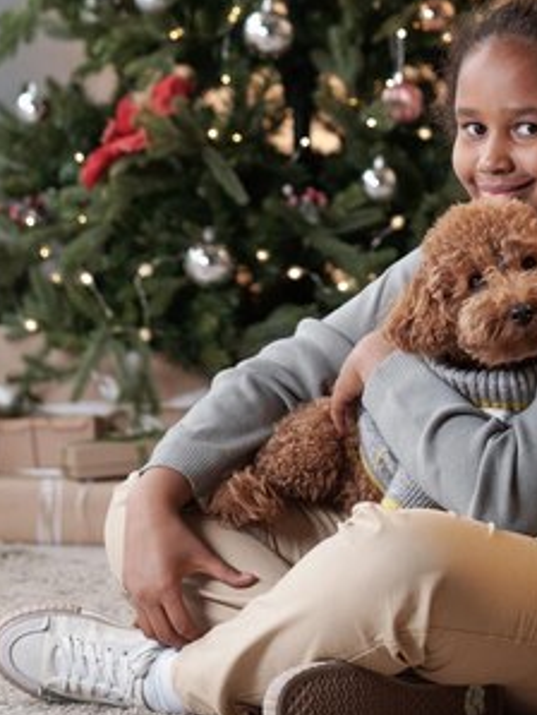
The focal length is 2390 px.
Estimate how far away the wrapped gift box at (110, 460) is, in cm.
345.7
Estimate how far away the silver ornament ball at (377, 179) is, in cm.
350.8
